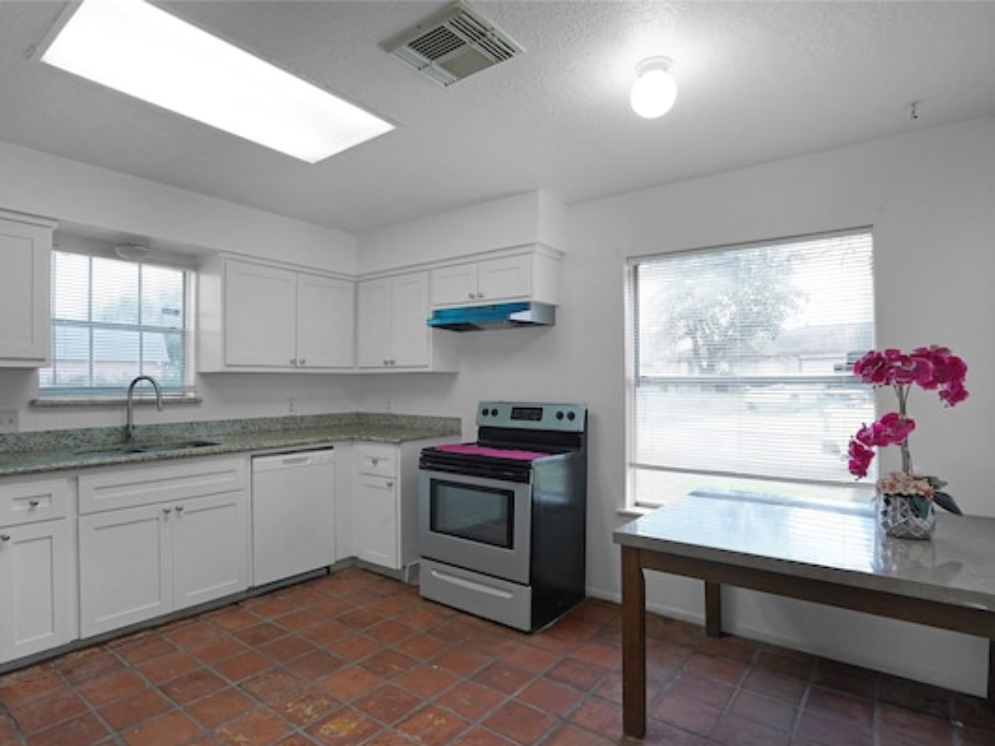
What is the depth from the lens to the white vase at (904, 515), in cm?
202.9
